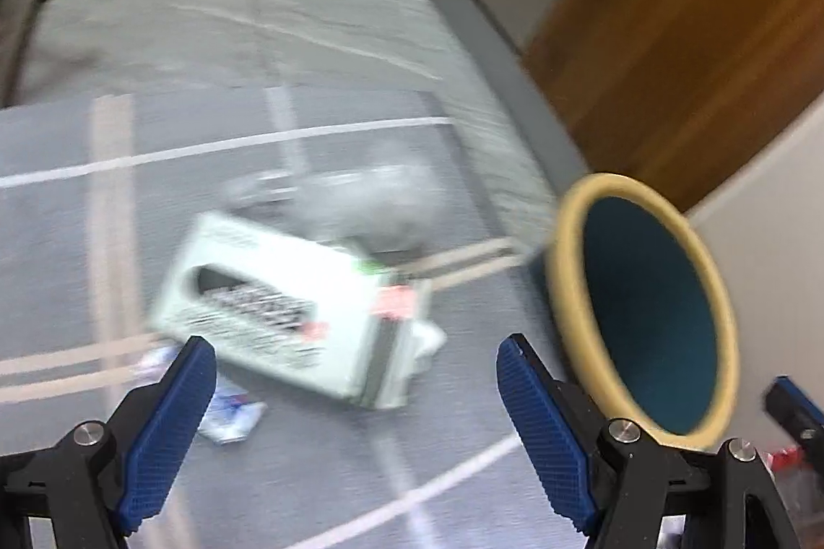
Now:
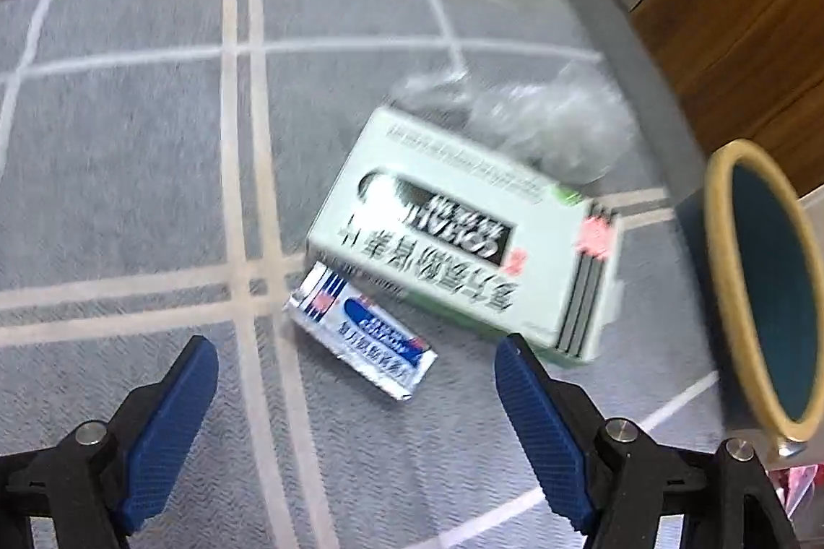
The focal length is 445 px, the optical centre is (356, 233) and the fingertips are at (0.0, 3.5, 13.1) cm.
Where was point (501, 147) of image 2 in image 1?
[315, 231]
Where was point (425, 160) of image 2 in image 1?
[238, 252]
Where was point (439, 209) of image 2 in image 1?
[250, 292]
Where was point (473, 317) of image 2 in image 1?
[282, 376]
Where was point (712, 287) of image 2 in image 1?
[560, 323]
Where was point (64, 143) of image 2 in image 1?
out of view
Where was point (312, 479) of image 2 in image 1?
[177, 503]
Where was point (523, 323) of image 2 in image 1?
[327, 379]
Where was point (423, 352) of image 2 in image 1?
[255, 404]
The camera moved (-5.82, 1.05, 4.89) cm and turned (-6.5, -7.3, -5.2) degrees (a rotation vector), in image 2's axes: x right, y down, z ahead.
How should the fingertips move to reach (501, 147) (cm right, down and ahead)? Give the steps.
In image 1: (315, 231)
Lens distortion: small
Corrected for the turn = (315, 231) rotated by (6.5, 7.3, 5.2) degrees = (374, 179)
Parallax in x = 374 - 501 = -127 px
Pixels from centre = 374 - 356 = 18 px
Depth = (focal length * move right - pixels from centre * move ahead) / parallax = (445 * (-5.82) - 18 * 4.89) / (-127) = (-2589.9 - 88.02) / (-127) = -2677.92 / (-127) = 21.1 cm
Right of the camera ≈ 7.2 cm
Down from the camera ≈ -4.3 cm
From the fingertips = (right, down, depth) - fingertips = (7.2, -4.3, 21.1) - (0.0, 3.5, 13.1) = (7.2, -7.8, 8.0) cm
Between the fingers? no
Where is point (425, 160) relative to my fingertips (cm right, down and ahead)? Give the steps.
In image 1: (238, 252)
Lens distortion: small
Corrected for the turn = (238, 252) rotated by (6.5, 7.3, 5.2) degrees = (298, 194)
Parallax in x = 298 - 425 = -127 px
Pixels from centre = 298 - 356 = -58 px
Depth = (focal length * move right - pixels from centre * move ahead) / parallax = (445 * (-5.82) - (-58) * 4.89) / (-127) = (-2589.9 - (-283.62)) / (-127) = -2306.28 / (-127) = 18.2 cm
Right of the camera = (x - centre x) * depth / focal length = (425 - 356) * 18.2 / 445 = 2.8 cm
Down from the camera = (y - centre y) * depth / focal length = (160 - 233) * 18.2 / 445 = -3.0 cm
From the fingertips = (right, down, depth) - fingertips = (2.8, -3.0, 18.2) - (0.0, 3.5, 13.1) = (2.8, -6.5, 5.1) cm
Between the fingers? no
